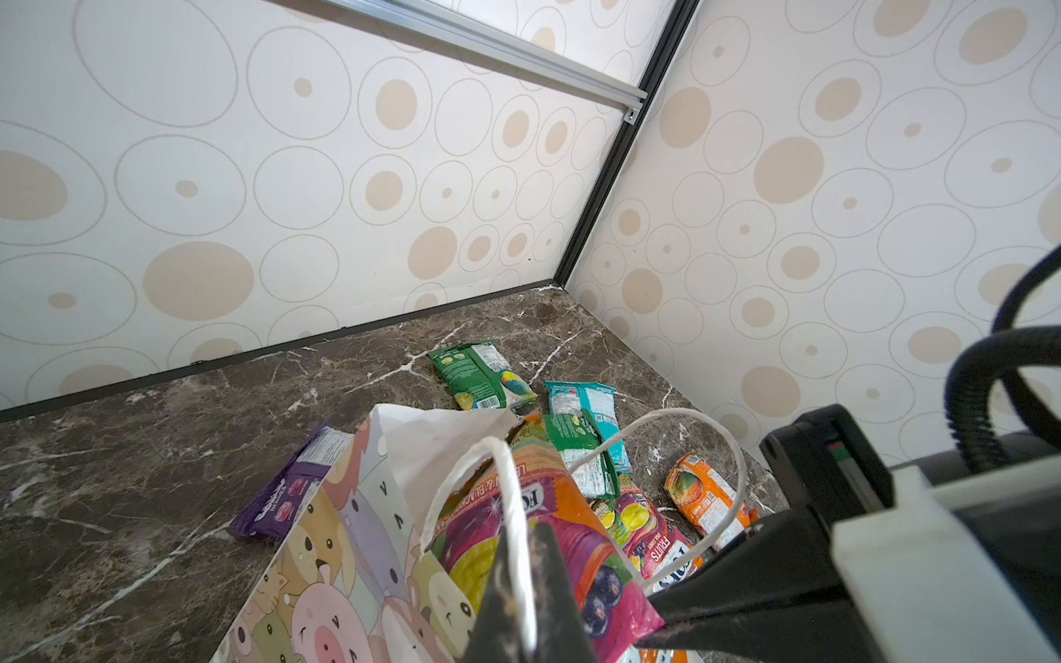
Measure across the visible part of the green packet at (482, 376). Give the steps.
Physical size: about 10.8 cm
Opposite edges: (452, 395), (507, 362)
Size in the image = sqrt((507 - 452)^2 + (395 - 362)^2) = 64 px
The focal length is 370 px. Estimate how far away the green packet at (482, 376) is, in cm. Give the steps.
Distance = focal length * physical size / size in the image = 370 * 10.8 / 64 = 62.4 cm
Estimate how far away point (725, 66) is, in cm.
70.5
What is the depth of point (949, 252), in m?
0.56
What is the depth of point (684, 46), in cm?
74.4
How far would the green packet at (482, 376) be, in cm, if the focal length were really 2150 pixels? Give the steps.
Distance = focal length * physical size / size in the image = 2150 * 10.8 / 64 = 362.8 cm
